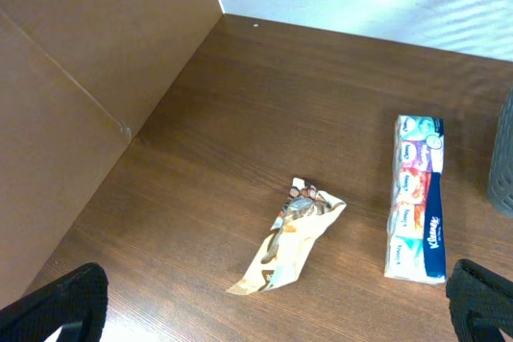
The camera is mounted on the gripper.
Q: Does the colourful tissue pack at [417, 252] surpass 20 cm in width?
A: Nope
Q: What's the depth of the small beige packet in this frame? Roughly is fine.
A: 48 cm
Q: How much distance separates the camera from the colourful tissue pack at [417, 252]? Roughly is fine.
A: 43 cm
Q: Quick check: how far is the colourful tissue pack at [417, 252] from the small beige packet at [312, 208]? Roughly is fine.
A: 16 cm
